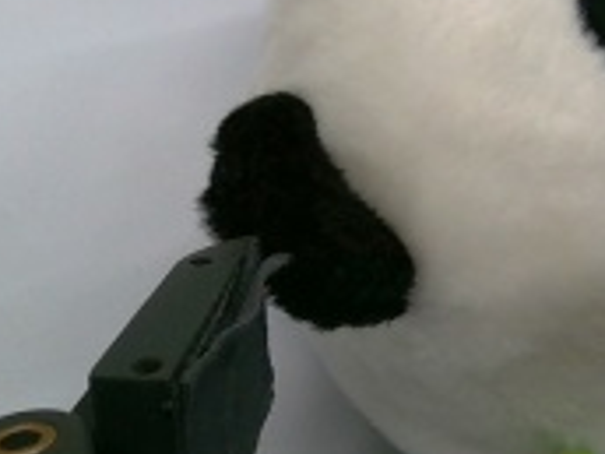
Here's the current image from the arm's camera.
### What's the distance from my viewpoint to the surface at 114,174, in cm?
Roughly 19.7 centimeters from the viewpoint.

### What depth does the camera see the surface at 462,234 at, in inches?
4.5 inches.

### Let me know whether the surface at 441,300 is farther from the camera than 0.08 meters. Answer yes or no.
yes

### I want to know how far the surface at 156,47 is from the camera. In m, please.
It's roughly 0.226 meters from the lens.

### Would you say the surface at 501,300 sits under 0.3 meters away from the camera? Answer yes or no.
yes

